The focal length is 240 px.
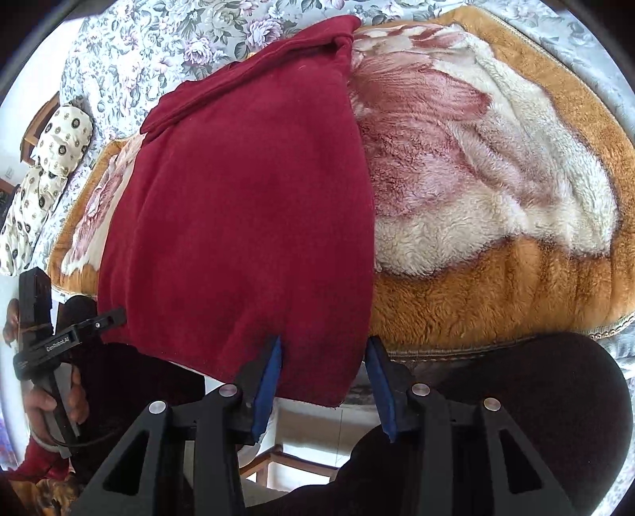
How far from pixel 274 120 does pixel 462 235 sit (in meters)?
0.147

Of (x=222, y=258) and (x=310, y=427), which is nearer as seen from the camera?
(x=222, y=258)

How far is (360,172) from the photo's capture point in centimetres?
11.6

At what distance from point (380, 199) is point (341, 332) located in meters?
0.068

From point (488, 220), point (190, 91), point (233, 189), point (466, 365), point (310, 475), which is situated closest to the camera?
point (488, 220)

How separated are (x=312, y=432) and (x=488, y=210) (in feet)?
1.759

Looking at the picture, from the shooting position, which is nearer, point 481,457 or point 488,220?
point 481,457

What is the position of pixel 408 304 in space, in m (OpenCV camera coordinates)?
(0.042, 0.010, 0.109)

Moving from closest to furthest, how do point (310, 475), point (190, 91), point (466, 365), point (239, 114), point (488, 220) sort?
point (488, 220), point (466, 365), point (239, 114), point (190, 91), point (310, 475)

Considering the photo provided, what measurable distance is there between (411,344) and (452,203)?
0.071 metres

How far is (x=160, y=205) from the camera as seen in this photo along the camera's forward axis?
0.560ft

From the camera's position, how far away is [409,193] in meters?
0.110

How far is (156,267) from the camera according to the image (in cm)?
16.0

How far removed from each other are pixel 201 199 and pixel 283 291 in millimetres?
99

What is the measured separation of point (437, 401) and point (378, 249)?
0.073 m

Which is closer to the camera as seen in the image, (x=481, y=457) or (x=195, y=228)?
(x=481, y=457)

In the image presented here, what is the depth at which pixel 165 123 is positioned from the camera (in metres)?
0.266

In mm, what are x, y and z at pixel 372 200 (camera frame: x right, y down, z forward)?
(26, -40, 114)

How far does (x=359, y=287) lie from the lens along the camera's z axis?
112 mm

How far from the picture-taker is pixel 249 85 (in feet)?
0.681

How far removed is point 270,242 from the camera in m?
0.127

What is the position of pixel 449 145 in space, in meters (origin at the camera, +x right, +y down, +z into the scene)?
(0.072, -0.076, 0.107)

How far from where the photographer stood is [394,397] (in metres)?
0.073
